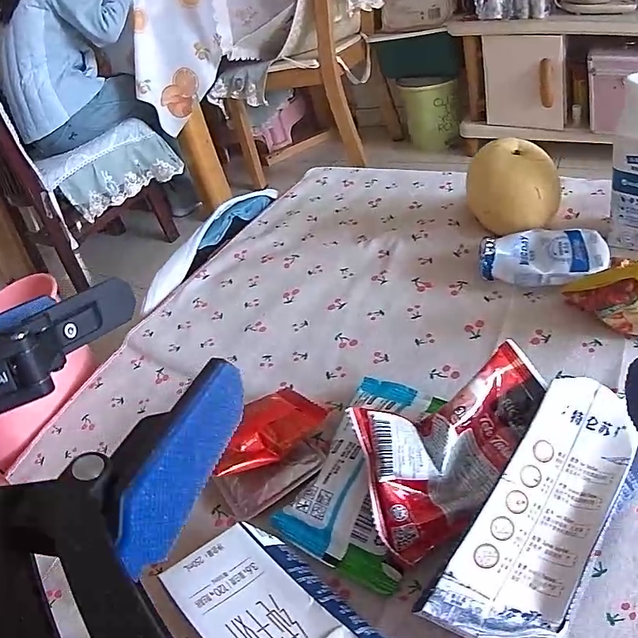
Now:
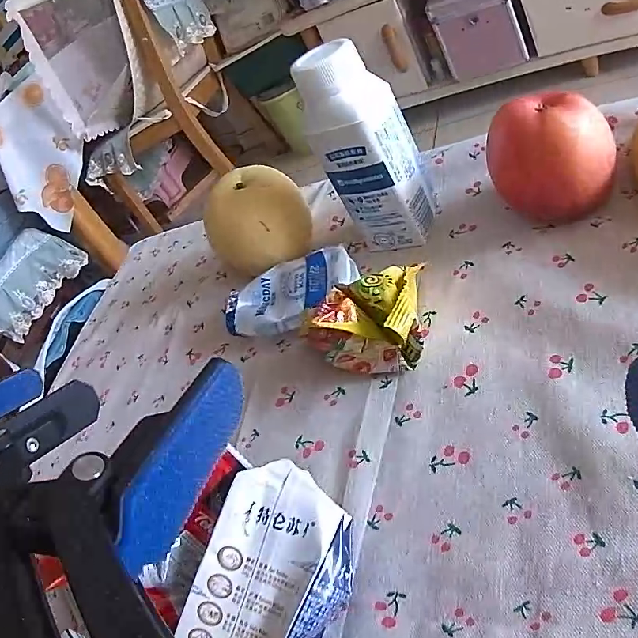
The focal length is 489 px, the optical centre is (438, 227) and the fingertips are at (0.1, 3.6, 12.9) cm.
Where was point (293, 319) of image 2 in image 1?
[559, 276]
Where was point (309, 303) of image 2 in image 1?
[575, 267]
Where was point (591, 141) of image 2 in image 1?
out of view
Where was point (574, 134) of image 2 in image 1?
out of view
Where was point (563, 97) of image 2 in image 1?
out of view
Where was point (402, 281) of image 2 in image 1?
out of view
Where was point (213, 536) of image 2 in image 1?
[528, 431]
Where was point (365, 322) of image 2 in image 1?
out of view
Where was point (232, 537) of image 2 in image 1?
[546, 433]
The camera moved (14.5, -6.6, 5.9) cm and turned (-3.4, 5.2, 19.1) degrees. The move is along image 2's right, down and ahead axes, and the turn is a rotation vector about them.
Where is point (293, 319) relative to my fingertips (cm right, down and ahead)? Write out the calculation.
Same point in image 1: (559, 276)
Lens distortion: small
Without the rotation = (559, 276) rotated by (3.4, -5.2, -19.1) degrees = (518, 213)
Parallax in x = 518 − 293 = 225 px
Pixels from centre = 518 − 438 = 80 px
Depth = (focal length × move right − pixels from centre × move ahead) / parallax = (489 × 14.5 − 80 × 5.9) / 225 = (7090.5 − 472) / 225 = 6618.5 / 225 = 29.4 cm
Right of the camera ≈ -9.1 cm
Down from the camera ≈ 5.8 cm
From the fingertips = (right, down, depth) − fingertips = (-9.1, 5.8, 29.4) − (0.1, 3.6, 12.9) = (-9.2, 2.2, 16.5) cm
Between the fingers? no
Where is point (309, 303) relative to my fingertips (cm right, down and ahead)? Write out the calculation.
Same point in image 1: (575, 267)
Lens distortion: small
Without the rotation = (575, 267) rotated by (3.4, -5.2, -19.1) degrees = (530, 199)
Parallax in x = 530 − 309 = 221 px
Pixels from centre = 530 − 438 = 92 px
Depth = (focal length × move right − pixels from centre × move ahead) / parallax = (489 × 14.5 − 92 × 5.9) / 221 = (7090.5 − 542.8) / 221 = 6547.7 / 221 = 29.6 cm
Right of the camera ≈ -8.1 cm
Down from the camera ≈ 4.7 cm
From the fingertips = (right, down, depth) − fingertips = (-8.1, 4.7, 29.6) − (0.1, 3.6, 12.9) = (-8.2, 1.1, 16.7) cm
Between the fingers? no
